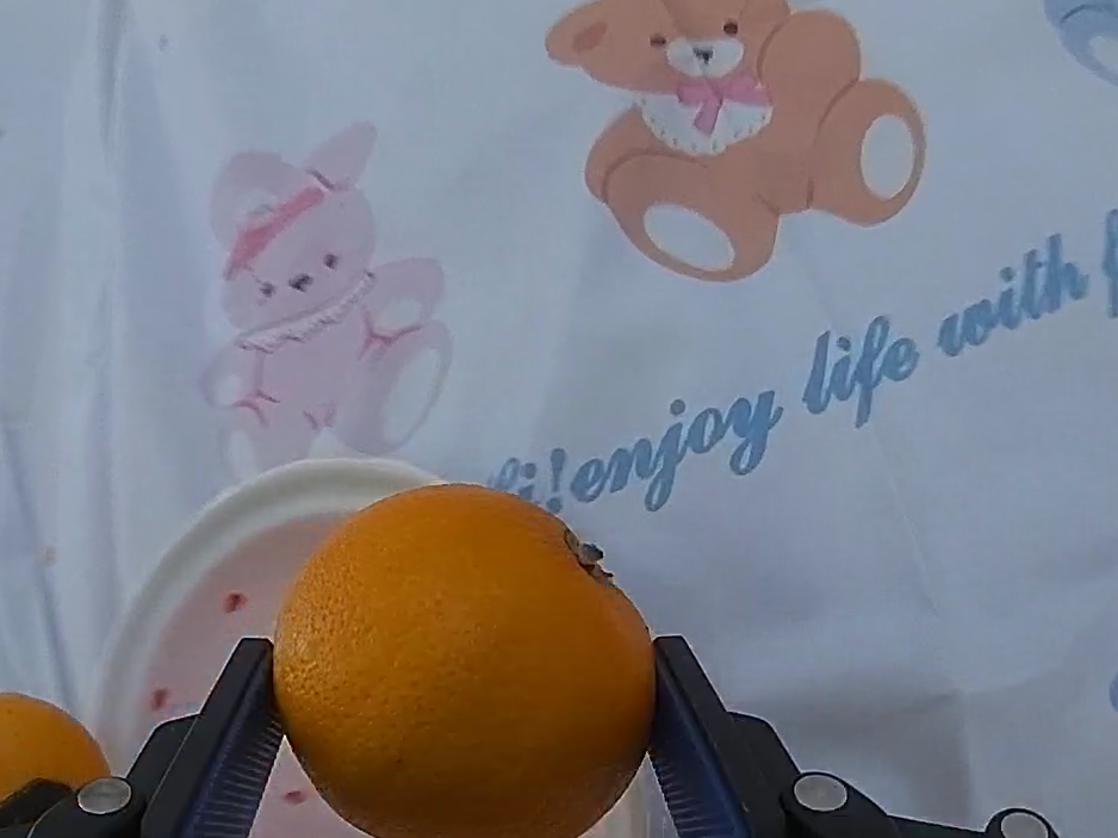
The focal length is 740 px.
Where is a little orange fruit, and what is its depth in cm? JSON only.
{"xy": [461, 664], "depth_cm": 9.6}
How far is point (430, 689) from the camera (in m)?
0.095
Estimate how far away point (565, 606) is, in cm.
10.3
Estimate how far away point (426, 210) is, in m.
0.247
